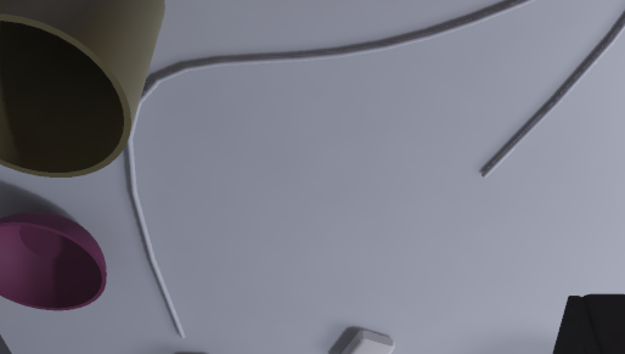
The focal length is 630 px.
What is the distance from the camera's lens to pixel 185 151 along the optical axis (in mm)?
428

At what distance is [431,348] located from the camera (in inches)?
21.93

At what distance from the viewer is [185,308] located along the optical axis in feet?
1.768

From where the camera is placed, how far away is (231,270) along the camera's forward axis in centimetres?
50.4

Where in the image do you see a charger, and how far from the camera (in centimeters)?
(365, 353), 54.3 centimeters

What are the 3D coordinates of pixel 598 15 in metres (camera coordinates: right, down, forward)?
(0.164, -0.092, 0.339)

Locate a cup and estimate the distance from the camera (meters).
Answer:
(41, 76), 0.336 meters

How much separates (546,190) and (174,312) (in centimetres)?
31.5

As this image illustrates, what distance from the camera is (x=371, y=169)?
0.427 meters

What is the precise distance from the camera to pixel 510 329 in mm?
532

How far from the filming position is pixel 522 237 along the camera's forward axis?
1.508 feet

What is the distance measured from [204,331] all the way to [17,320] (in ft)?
0.509

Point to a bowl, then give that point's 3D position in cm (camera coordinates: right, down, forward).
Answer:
(39,260), at (-20.4, 6.3, 50.1)

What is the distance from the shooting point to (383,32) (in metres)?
0.358

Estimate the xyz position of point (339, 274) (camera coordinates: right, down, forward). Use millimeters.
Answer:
(22, 77, 499)
